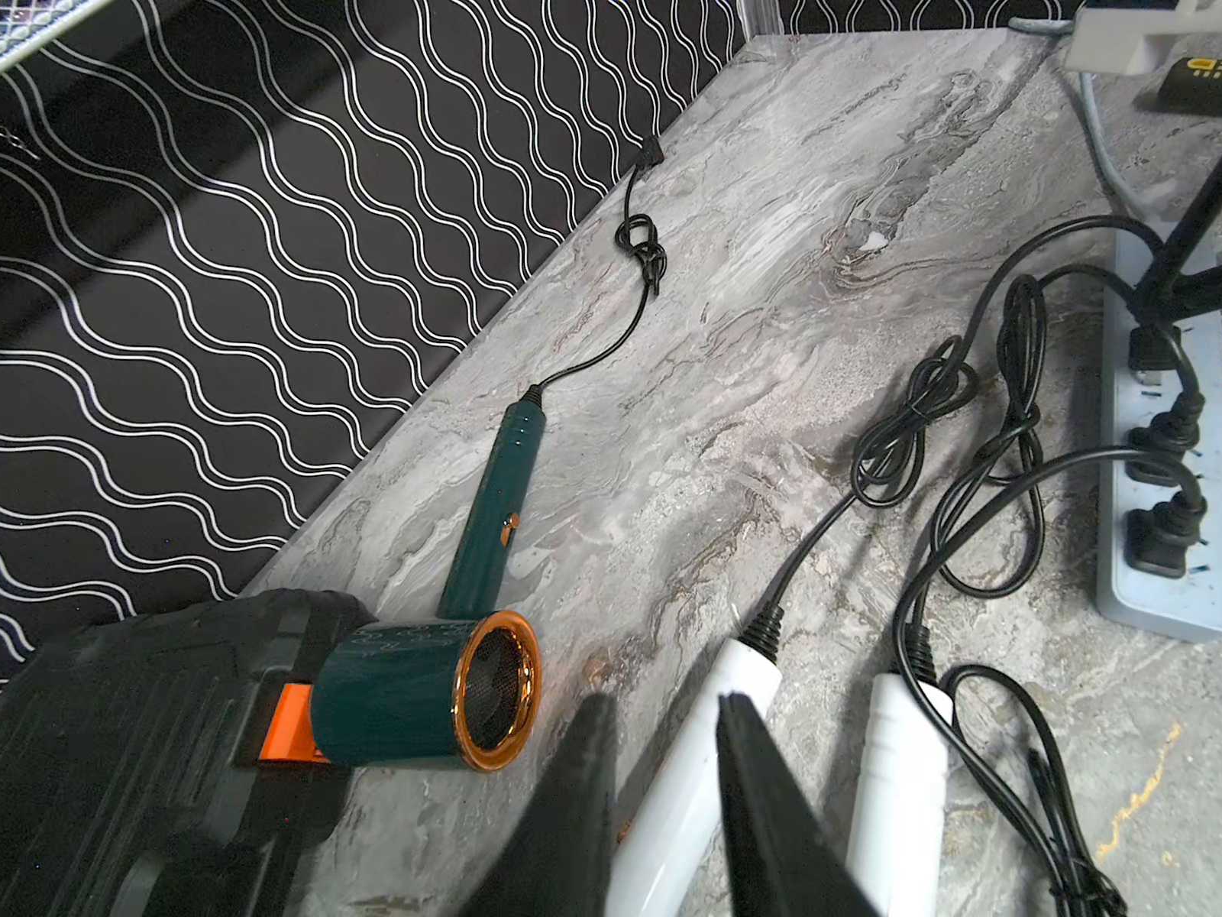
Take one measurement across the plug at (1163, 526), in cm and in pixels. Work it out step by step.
True size ≈ 3.2 cm
Edges: (1152, 573), (1170, 500)
Size in the image = √((1170 - 1152)² + (573 - 500)²) = 75 px
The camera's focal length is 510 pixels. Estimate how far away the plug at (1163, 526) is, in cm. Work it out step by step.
Distance = focal length × true size / size in the image = 510 × 3.2 / 75 = 21.8 cm
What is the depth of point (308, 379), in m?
0.461
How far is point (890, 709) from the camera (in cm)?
23.1
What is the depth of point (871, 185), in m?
0.449
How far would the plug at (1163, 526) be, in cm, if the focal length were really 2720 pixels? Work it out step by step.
Distance = focal length × true size / size in the image = 2720 × 3.2 / 75 = 116.1 cm
